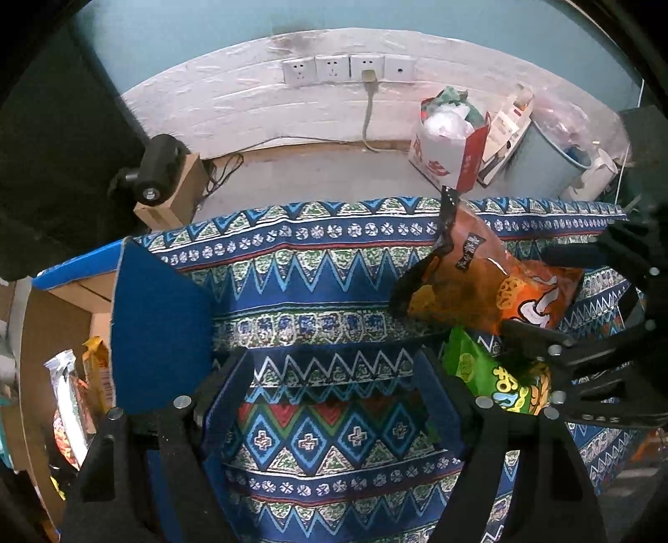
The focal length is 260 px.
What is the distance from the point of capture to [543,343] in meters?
0.107

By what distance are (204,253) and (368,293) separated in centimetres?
15.6

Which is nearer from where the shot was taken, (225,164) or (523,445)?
(523,445)

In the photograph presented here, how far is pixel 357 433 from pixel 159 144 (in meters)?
0.864

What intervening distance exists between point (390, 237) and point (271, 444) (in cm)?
19.1

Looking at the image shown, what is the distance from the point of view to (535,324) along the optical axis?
12.9 cm

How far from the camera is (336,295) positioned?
20.0 cm

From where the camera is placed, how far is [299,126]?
668mm

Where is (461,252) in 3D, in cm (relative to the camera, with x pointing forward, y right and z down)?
(14.4, 8.0, -1.8)

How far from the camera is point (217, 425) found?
0.068m

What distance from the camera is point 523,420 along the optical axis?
0.194 feet

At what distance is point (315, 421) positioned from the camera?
0.539 feet

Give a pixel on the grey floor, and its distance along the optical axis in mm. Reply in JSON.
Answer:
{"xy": [317, 171], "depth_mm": 731}

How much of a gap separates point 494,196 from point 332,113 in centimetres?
55.6

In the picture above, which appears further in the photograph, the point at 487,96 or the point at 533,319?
the point at 487,96

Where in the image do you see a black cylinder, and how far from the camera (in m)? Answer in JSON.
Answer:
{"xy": [159, 169], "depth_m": 0.552}

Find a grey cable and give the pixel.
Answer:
(368, 121)

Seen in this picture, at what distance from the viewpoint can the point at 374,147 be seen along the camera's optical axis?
0.735 metres

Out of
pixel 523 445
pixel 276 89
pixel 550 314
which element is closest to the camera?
pixel 523 445

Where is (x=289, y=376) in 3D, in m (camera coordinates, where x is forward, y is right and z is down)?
(0.174, -0.031, 0.068)
